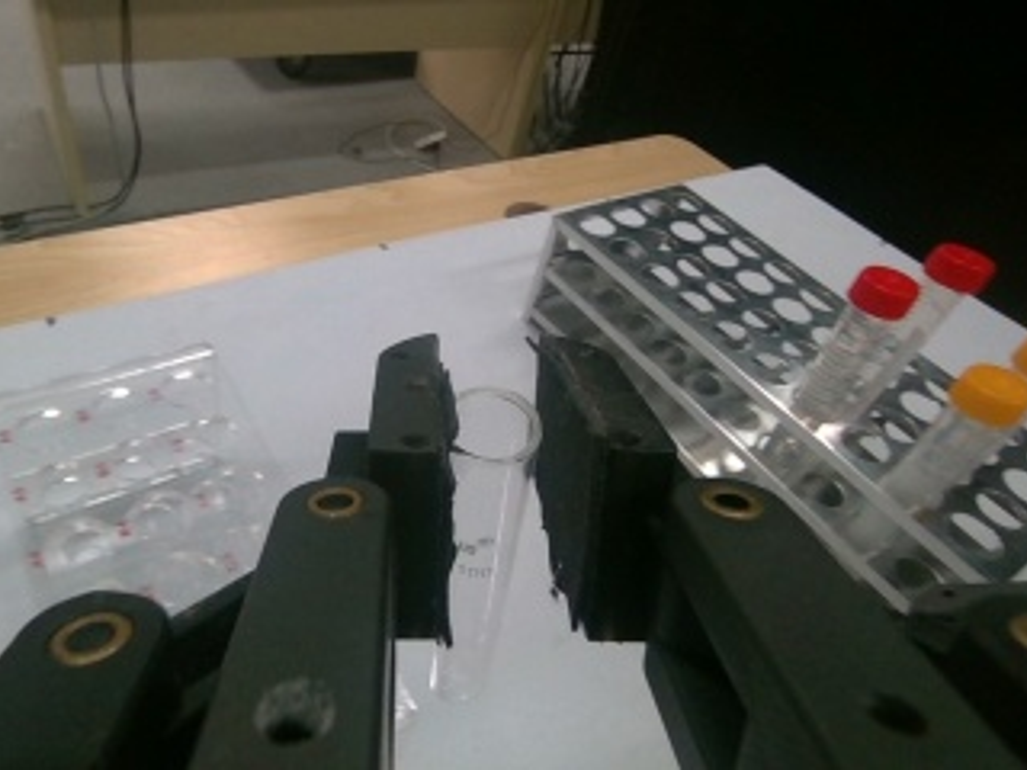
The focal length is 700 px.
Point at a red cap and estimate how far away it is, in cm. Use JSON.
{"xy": [884, 293], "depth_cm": 24.7}
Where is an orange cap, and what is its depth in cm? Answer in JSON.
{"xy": [990, 393], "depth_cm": 22.6}
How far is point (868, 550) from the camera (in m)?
0.28
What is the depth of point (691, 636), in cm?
7.6
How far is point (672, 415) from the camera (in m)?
0.35
